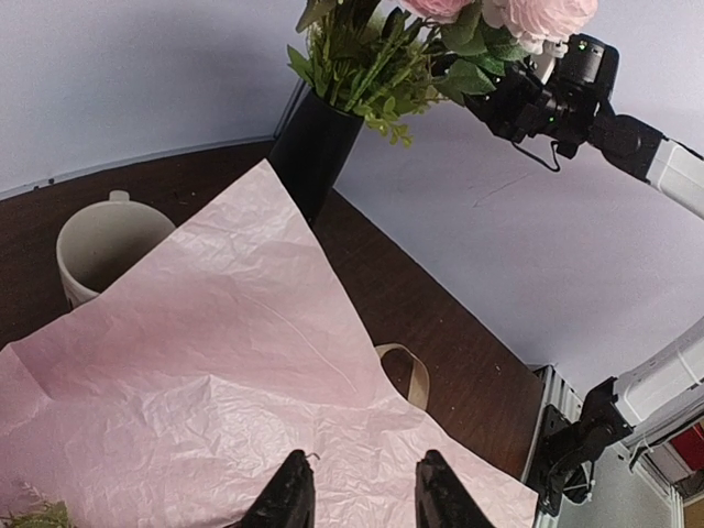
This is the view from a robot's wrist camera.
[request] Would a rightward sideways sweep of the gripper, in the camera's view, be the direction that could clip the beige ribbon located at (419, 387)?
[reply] yes
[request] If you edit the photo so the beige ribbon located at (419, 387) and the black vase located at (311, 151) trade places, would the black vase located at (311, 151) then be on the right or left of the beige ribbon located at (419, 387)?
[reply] right
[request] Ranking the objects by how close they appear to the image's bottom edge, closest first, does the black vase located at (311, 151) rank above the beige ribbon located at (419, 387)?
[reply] no
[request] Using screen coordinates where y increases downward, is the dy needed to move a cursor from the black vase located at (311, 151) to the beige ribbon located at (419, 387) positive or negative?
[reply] positive
